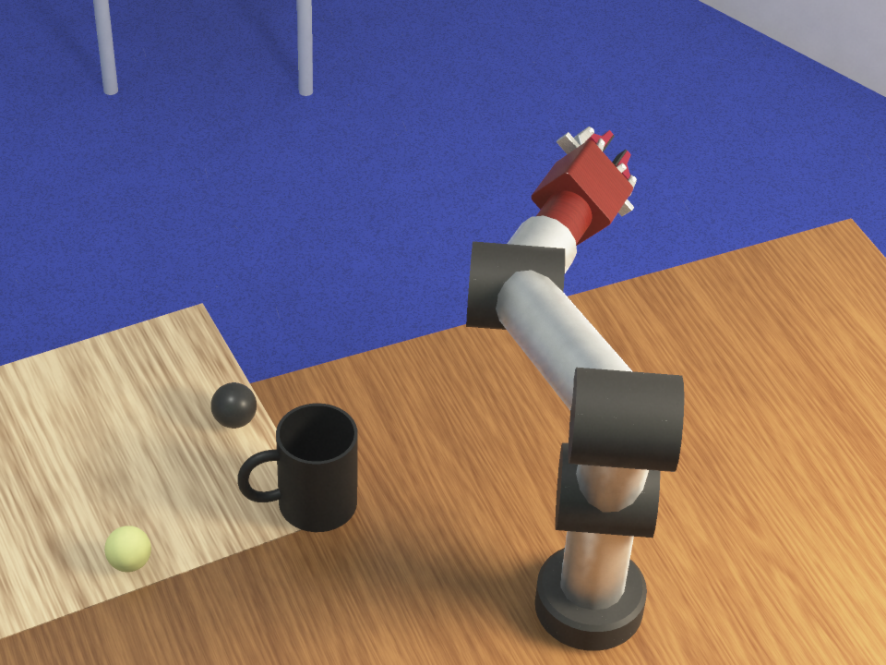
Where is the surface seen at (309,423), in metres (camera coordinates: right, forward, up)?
(-0.119, 1.623, -0.081)

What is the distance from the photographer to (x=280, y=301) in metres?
3.163

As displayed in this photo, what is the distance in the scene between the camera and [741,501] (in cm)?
167.2

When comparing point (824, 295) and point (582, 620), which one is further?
point (824, 295)

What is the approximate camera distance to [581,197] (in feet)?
5.246

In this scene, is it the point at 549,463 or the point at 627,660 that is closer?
the point at 627,660

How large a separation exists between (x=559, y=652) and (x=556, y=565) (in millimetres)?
74

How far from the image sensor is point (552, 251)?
150.8 centimetres

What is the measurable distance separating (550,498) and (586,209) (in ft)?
0.886

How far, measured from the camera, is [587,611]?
153.3 cm

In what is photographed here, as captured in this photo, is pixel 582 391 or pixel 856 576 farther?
pixel 856 576

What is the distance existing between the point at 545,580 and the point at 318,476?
21.4cm

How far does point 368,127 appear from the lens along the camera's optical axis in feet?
11.522

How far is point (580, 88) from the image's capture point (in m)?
3.626

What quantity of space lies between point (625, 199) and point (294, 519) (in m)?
0.409

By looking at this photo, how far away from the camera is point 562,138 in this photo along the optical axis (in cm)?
164.4

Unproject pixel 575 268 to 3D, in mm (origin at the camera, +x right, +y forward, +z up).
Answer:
(236, 3251, 114)
